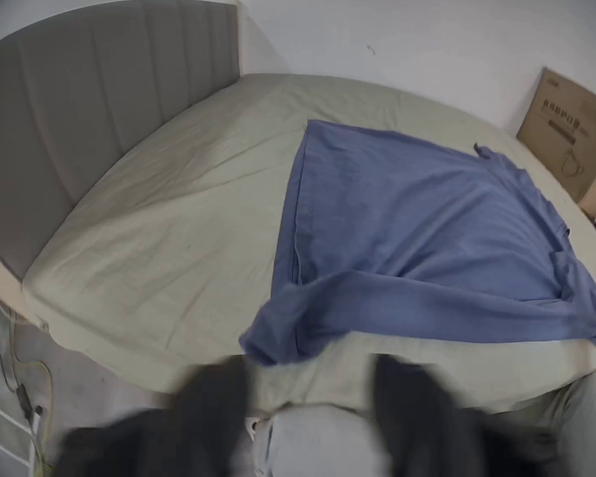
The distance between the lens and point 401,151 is 39.7 cm.
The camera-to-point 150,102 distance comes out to 43.2 cm.
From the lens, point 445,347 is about 17.1 cm away.
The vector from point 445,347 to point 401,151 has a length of 35.2 cm.
